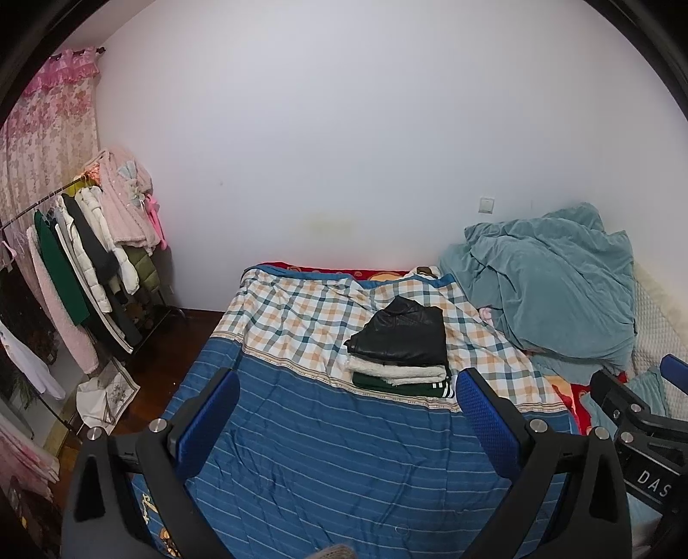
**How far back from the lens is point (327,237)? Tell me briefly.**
Close to 1356 mm.

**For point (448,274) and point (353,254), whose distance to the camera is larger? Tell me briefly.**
Point (353,254) is more distant.

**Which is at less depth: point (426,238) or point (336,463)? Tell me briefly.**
The nearer one is point (336,463).

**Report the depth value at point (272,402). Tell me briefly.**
The depth is 744 mm.

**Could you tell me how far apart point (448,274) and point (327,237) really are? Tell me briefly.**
It's about 639 mm.

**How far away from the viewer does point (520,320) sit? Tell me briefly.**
Depth: 798 mm.

